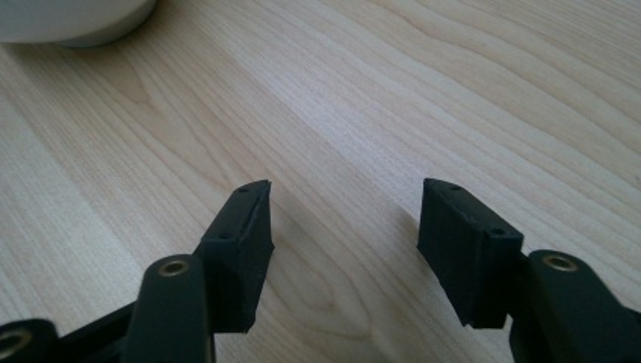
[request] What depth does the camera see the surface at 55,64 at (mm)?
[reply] It's roughly 145 millimetres from the lens.
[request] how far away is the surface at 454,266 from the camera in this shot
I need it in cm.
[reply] 7.6 centimetres or so.
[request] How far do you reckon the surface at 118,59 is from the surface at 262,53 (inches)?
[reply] The distance is about 2.5 inches.
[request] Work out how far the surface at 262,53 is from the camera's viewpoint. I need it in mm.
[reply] I'd estimate 144 millimetres.
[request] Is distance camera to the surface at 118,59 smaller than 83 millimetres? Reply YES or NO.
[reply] NO
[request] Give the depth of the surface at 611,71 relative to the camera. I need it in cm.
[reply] About 13.7 centimetres.
